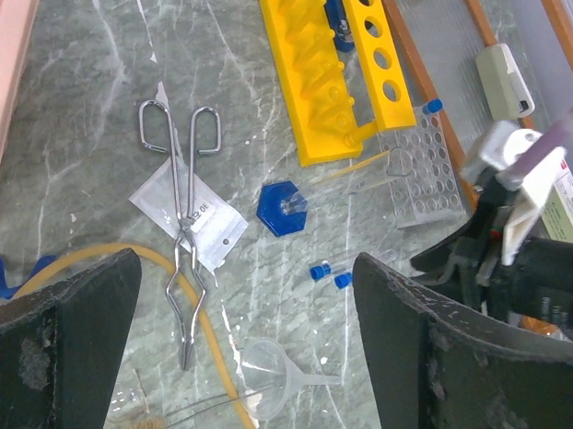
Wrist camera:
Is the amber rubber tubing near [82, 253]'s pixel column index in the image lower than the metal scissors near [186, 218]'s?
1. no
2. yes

2.

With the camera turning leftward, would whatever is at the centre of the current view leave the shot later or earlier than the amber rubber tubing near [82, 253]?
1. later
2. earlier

2.

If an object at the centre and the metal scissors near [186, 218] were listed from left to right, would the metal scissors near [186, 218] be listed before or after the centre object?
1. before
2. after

1.

